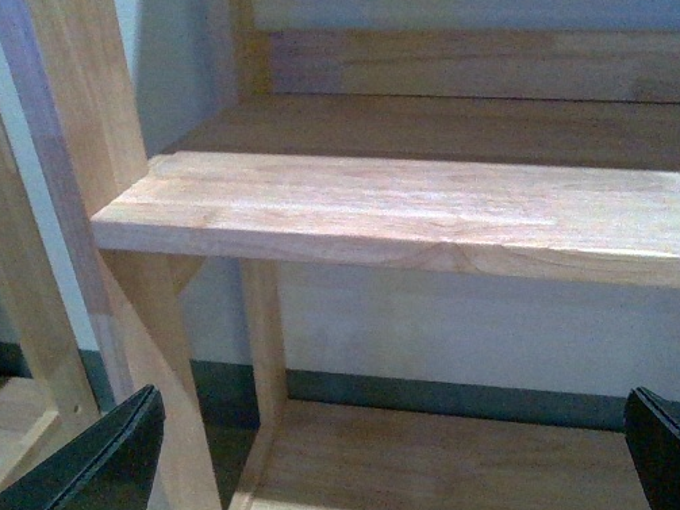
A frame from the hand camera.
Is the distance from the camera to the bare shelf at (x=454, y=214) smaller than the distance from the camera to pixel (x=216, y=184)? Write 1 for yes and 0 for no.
1
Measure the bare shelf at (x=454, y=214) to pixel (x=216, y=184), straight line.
~13.6 cm
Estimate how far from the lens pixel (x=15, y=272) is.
Around 61.2 cm.
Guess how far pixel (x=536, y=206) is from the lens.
Close to 27.9 cm.
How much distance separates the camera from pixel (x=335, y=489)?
Roughly 61.2 cm.
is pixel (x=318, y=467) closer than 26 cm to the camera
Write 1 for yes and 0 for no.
0
